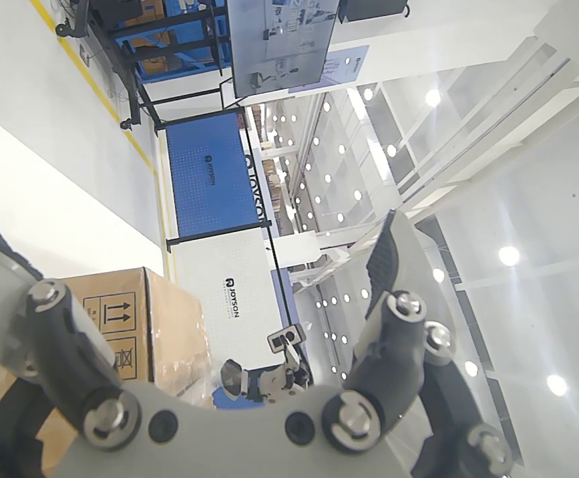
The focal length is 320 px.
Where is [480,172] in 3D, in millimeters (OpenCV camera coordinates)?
(2855, -1011, 5153)

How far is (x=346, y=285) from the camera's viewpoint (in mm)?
7861

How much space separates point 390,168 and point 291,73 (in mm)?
3785

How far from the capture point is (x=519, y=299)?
5136 millimetres

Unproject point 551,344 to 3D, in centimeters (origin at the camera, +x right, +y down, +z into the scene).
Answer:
(349.8, 140.0, 483.0)

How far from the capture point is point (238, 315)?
313.3cm

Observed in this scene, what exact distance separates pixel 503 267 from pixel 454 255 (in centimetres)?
79.9

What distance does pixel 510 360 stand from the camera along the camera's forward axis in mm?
5393

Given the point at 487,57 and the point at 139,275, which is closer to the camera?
the point at 139,275

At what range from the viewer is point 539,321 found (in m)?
4.925

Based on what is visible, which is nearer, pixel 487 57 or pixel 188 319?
pixel 188 319

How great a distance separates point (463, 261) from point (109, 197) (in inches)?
223.37

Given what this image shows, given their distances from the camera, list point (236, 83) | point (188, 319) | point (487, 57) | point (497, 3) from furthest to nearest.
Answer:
point (487, 57) > point (497, 3) > point (236, 83) > point (188, 319)

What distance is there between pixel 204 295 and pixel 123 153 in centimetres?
155.9

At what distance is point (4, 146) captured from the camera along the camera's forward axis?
303mm

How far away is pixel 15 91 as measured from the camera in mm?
1115

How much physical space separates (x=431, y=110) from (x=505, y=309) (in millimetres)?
3173

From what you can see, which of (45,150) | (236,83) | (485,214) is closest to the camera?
(45,150)

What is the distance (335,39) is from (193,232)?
2.412 meters

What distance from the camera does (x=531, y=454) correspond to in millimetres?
5204

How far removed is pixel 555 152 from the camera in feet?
14.541

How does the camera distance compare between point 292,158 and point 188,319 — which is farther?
point 292,158

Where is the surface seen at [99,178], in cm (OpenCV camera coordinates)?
(-121.8, -37.8, 187.4)
